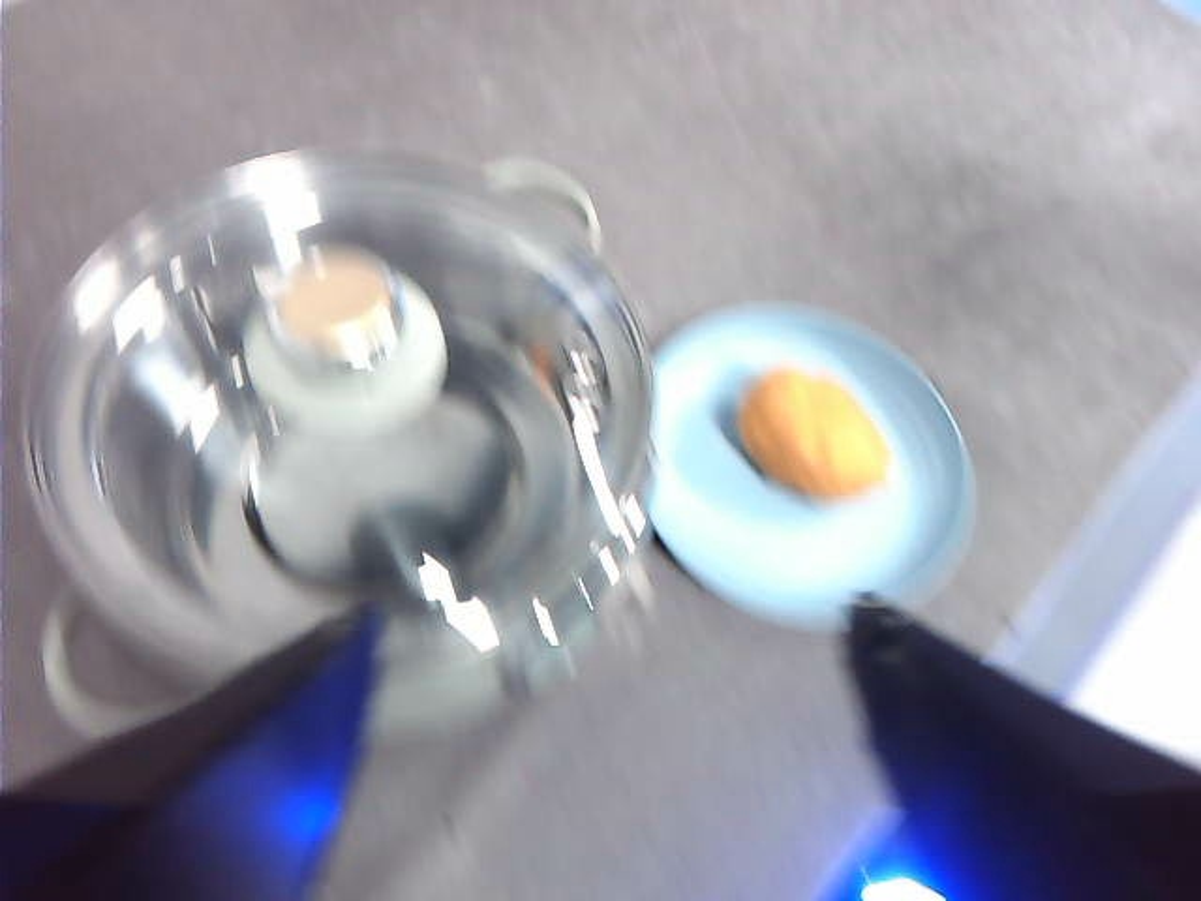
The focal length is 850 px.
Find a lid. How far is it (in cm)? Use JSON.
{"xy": [334, 383], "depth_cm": 31.0}
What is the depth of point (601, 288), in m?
0.392
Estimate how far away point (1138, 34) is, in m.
0.748
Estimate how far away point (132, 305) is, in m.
0.357
